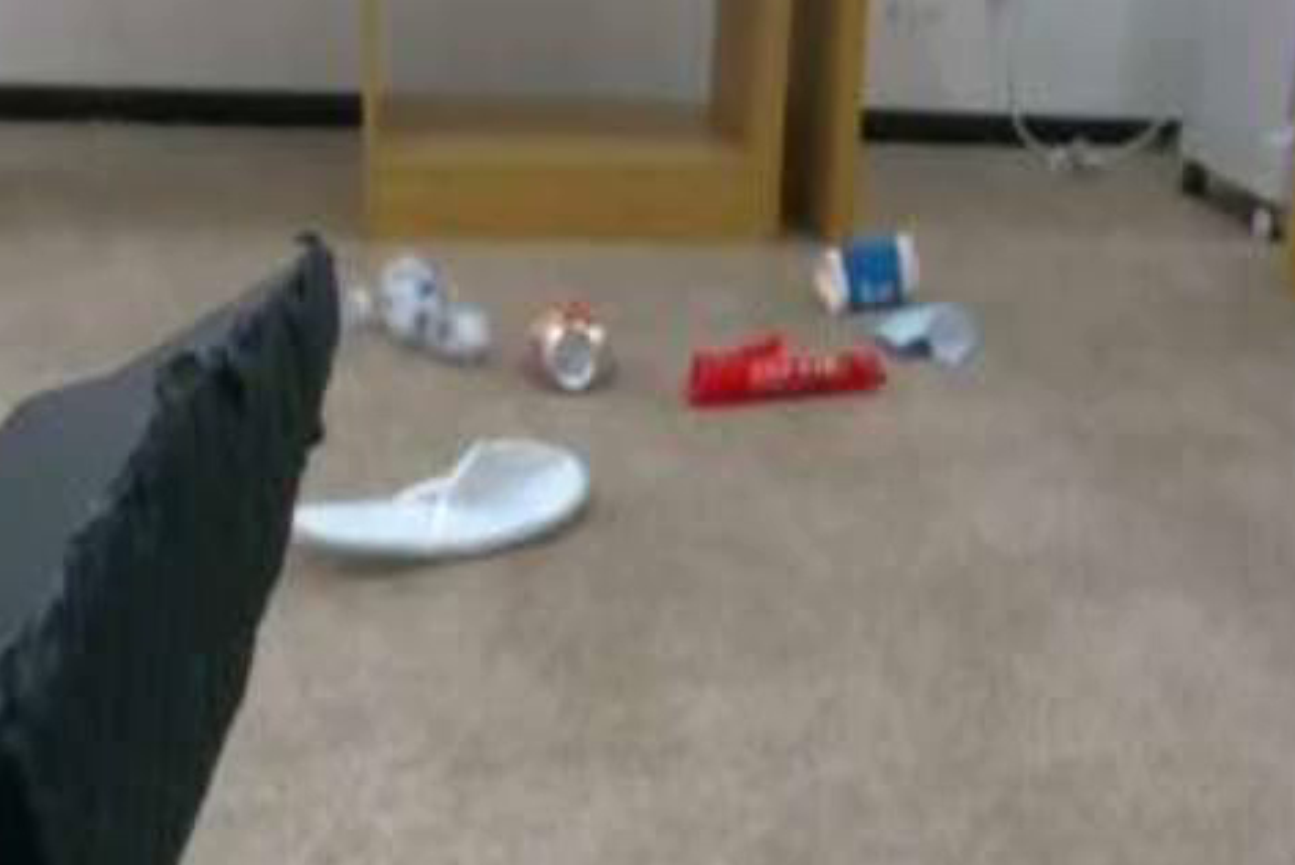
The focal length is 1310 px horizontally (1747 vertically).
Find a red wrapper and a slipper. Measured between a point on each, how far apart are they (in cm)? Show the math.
Red wrapper: pixel (744, 374), depth ≈ 137.6 cm
Slipper: pixel (506, 492), depth ≈ 111.4 cm
Gap in the image plane ≈ 21.8 cm
Depth gap = 137.6 - 111.4 = 26.2 cm
Distance = sqrt(gap in the image plane^2 + depth gap^2) = sqrt(21.8^2 + 26.2^2) = 34.1 cm
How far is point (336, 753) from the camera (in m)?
0.85
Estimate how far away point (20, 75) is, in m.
2.16
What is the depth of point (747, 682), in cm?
95.8
